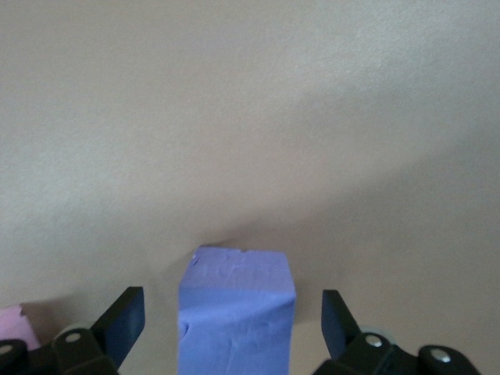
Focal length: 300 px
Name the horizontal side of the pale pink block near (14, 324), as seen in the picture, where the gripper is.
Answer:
Right
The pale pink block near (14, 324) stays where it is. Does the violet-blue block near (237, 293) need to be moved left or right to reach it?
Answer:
Left
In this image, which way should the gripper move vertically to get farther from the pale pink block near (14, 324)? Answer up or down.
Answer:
Up
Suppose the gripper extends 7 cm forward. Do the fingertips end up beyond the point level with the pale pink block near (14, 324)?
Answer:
Yes
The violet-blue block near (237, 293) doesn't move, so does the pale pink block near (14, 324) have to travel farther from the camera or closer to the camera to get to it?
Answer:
Closer
